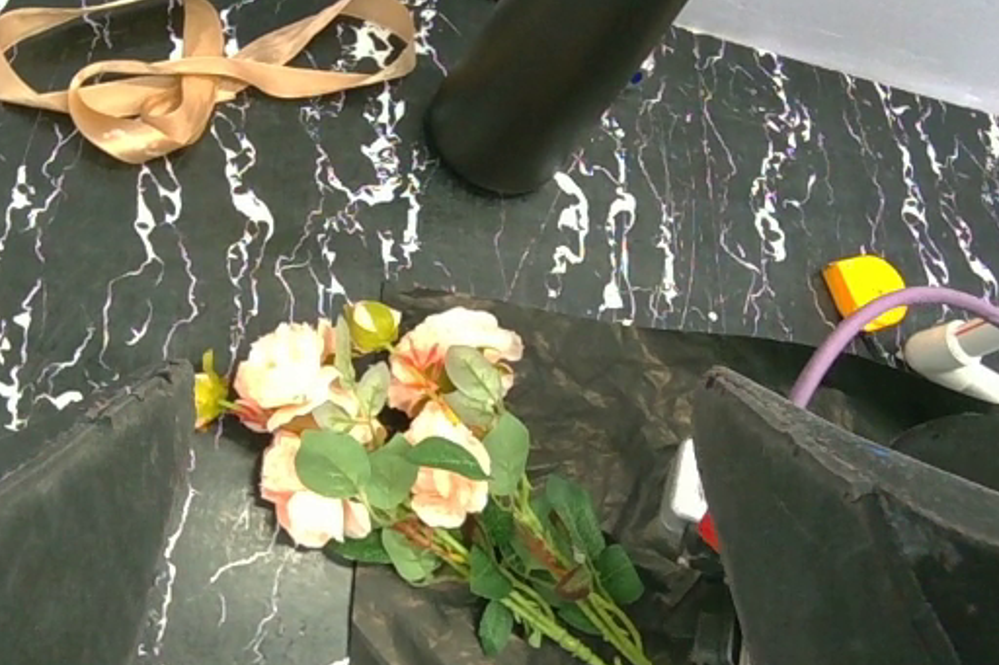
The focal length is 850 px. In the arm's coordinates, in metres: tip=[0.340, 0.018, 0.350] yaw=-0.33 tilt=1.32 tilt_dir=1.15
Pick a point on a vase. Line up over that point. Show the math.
Vase: pixel (549, 59)
Going straight down, the gripper lands at: (228, 567)
Gap right in the picture ≈ 0.128 m
Gap up in the picture ≈ 0.256 m
Picture right, in the arm's axes = (cos(yaw), sin(yaw)) = (cos(-0.33), sin(-0.33)) = (0.946, -0.324)
Picture up, in the arm's axes = (-sin(yaw), cos(yaw)) = (0.324, 0.946)
Move = gap right × picture right + gap up × picture up = 0.128 × (0.946, -0.324) + 0.256 × (0.324, 0.946) = (0.204, 0.201) m
Goal = tip + move = (0.340, 0.018) + (0.204, 0.201) = (0.544, 0.219) m
Distance to move = √(0.204² + 0.201²) = 0.286 m
Lined up to begin with (within 0.02 m)? 0.286 ≥ 0.02, so no
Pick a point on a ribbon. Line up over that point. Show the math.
Ribbon: pixel (129, 98)
Going straight down, the gripper lands at: (228, 567)
Gap right in the picture ≈ -0.088 m
Gap up in the picture ≈ 0.260 m
Picture right, in the arm's axes = (cos(yaw), sin(yaw)) = (cos(-0.33), sin(-0.33)) = (0.946, -0.324)
Picture up, in the arm's axes = (-sin(yaw), cos(yaw)) = (0.324, 0.946)
Move = gap right × picture right + gap up × picture up = -0.088 × (0.946, -0.324) + 0.260 × (0.324, 0.946) = (0.001, 0.274) m
Goal = tip + move = (0.340, 0.018) + (0.001, 0.274) = (0.341, 0.292) m
Distance to move = √(0.001² + 0.274²) = 0.274 m
Lined up to begin with (within 0.02 m)? 0.274 ≥ 0.02, so no
